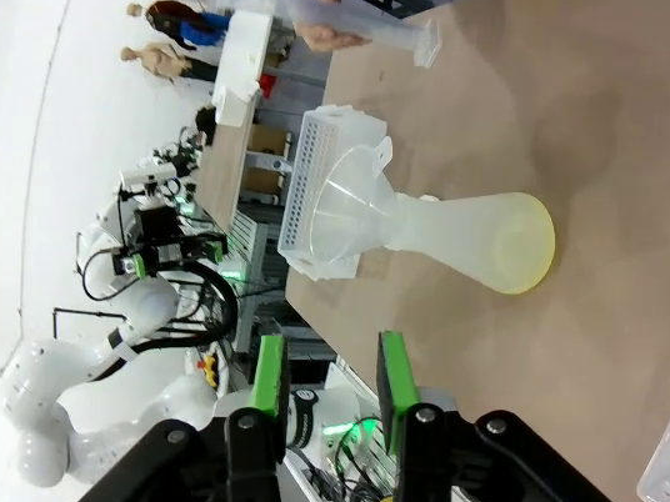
Camera distance of pixel (666, 221)? Tell me briefly.
The estimated depth of pixel (666, 221) from the camera is 30.1 cm.
Calculate the distance from pixel (394, 169) to pixel (544, 362). Tell me briefly.
Taking depth into account, pixel (394, 169) and pixel (544, 362) are 38.7 cm apart.
Does pixel (64, 137) appear deeper in the image than pixel (394, 169)?
yes
I want to know how far pixel (126, 381) is from the camera. Tell me briefly.
The estimated depth of pixel (126, 381) from the camera is 374.4 cm.
Which would the camera see as farther away: pixel (308, 252) or pixel (544, 362)? Tell me briefly.
From the camera's viewpoint, the farther of pixel (308, 252) and pixel (544, 362) is pixel (308, 252).
does pixel (526, 413) exceed 20 cm in distance from the camera
yes
